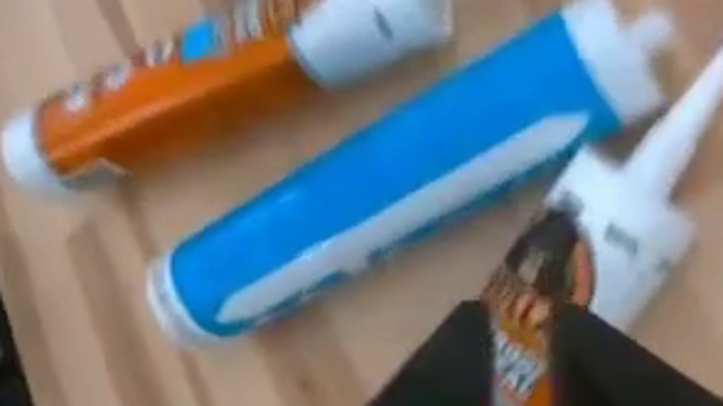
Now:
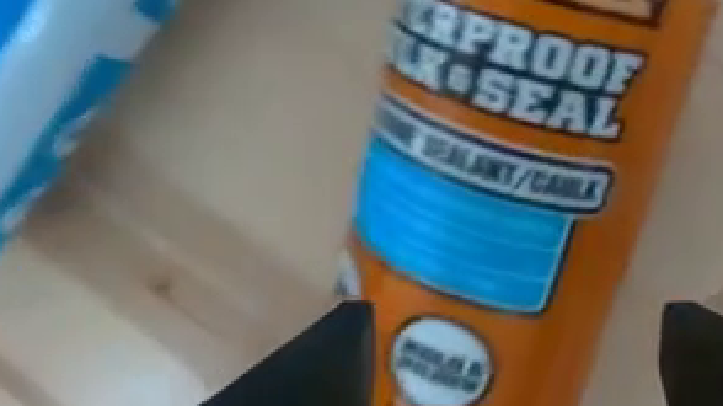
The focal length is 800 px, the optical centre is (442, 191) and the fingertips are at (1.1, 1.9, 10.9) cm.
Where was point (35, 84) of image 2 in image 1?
[312, 268]
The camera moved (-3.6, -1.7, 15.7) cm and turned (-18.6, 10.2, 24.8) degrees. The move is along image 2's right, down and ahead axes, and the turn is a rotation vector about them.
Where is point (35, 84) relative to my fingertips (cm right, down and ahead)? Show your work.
In image 1: (312, 268)
Lens distortion: small
Corrected for the turn = (312, 268) rotated by (18.6, -10.2, -24.8) degrees = (151, 93)
Parallax in x = 151 - 35 = 116 px
Pixels from centre = 151 - 442 = -291 px
Depth = (focal length * move right - pixels from centre * move ahead) / parallax = (800 * (-3.6) - (-291) * 15.7) / 116 = (-2880 - (-4568.7)) / 116 = 1688.7 / 116 = 14.6 cm
Right of the camera = (x - centre x) * depth / focal length = (35 - 442) * 14.6 / 800 = -7.4 cm
Down from the camera = (y - centre y) * depth / focal length = (84 - 191) * 14.6 / 800 = -2.0 cm
Offset = (right, down, depth) - fingertips = (-7.4, -2.0, 14.6) - (1.1, 1.9, 10.9) = (-8.5, -3.9, 3.7) cm
Between the fingers? no
